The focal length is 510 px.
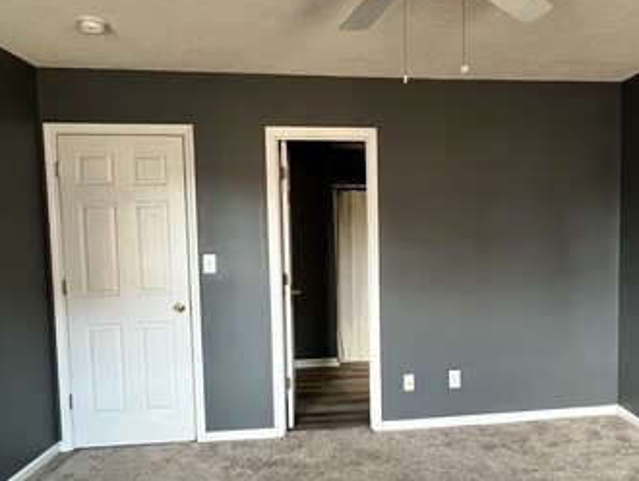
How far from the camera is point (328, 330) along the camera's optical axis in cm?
556

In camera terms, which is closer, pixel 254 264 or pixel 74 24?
pixel 74 24

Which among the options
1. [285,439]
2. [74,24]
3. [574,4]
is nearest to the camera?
[574,4]

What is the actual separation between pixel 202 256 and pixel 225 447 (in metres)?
1.22

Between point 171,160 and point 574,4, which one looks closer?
point 574,4

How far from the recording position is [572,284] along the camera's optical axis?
3.40 meters

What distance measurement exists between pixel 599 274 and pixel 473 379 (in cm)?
118

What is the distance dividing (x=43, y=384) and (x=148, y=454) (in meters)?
0.75

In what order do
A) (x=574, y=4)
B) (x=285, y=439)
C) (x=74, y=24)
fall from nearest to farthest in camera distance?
(x=574, y=4)
(x=74, y=24)
(x=285, y=439)

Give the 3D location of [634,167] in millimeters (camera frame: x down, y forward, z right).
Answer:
(-499, 3221, 2166)

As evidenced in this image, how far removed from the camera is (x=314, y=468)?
2.97m

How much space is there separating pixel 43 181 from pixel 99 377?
1261 mm

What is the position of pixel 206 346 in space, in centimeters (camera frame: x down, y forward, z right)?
(70, 352, -70)

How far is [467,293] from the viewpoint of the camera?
3.45 meters

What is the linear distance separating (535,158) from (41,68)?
10.4 ft

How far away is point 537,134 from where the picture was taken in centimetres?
341

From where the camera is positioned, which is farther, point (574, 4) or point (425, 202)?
point (425, 202)

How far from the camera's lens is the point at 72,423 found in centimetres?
354

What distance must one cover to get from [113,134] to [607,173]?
3288mm

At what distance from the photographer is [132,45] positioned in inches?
120

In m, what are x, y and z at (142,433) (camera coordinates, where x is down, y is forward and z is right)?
(1.26, 3.53, -1.10)

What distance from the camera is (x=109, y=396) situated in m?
3.53

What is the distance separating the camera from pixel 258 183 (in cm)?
347
